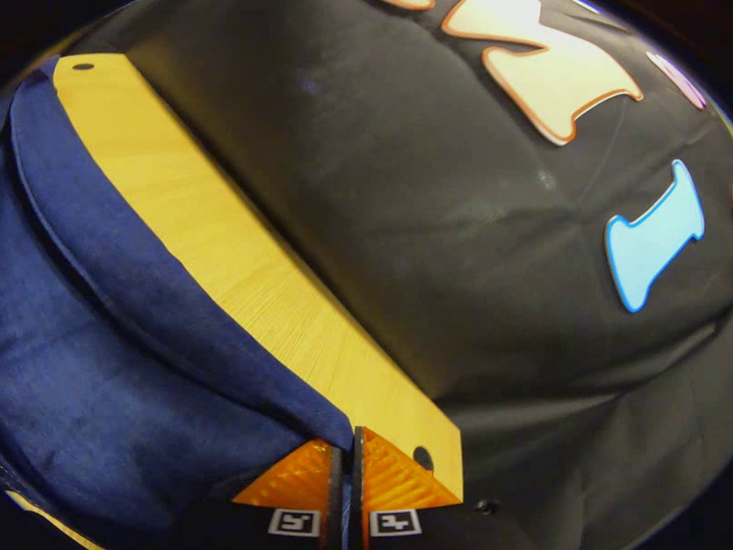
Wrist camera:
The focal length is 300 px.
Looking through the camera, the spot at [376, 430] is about 26.5 cm away.
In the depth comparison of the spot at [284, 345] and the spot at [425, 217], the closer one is the spot at [284, 345].
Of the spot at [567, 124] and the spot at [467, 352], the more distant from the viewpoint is the spot at [467, 352].
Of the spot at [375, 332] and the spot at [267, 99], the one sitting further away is the spot at [375, 332].
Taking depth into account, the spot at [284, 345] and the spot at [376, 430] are 14.4 cm apart.
